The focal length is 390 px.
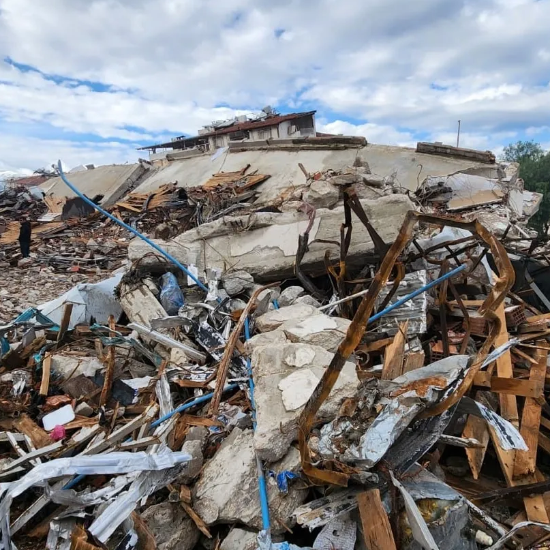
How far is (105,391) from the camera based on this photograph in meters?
3.17

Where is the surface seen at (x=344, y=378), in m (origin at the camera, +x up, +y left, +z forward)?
(-0.65, -0.44, 2.49)

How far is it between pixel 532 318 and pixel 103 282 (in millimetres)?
4990

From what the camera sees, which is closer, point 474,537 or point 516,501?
point 474,537

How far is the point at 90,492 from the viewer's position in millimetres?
2242

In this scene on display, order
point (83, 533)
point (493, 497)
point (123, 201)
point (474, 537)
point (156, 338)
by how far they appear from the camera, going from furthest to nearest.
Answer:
point (123, 201)
point (156, 338)
point (493, 497)
point (474, 537)
point (83, 533)

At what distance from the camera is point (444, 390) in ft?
5.68

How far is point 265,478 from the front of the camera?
7.11ft

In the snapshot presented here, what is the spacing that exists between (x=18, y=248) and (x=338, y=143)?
28.5 ft

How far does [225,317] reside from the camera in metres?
4.03

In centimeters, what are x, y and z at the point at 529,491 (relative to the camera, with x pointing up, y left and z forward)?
(-127, -150, 232)

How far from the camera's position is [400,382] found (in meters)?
2.10

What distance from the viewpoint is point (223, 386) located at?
2981 millimetres

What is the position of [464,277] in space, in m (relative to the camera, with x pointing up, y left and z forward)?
(-0.02, -1.94, 3.96)

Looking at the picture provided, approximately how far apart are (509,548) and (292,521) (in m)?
1.13

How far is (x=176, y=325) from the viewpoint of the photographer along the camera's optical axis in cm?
386

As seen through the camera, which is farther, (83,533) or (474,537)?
(474,537)

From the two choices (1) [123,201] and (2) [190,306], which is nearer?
(2) [190,306]

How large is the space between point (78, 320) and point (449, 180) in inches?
291

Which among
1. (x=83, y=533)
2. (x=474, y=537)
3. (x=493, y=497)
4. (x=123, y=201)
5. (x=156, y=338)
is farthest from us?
(x=123, y=201)

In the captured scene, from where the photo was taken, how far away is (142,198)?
1276cm

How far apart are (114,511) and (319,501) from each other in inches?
39.9

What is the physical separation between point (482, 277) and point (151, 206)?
32.9 ft
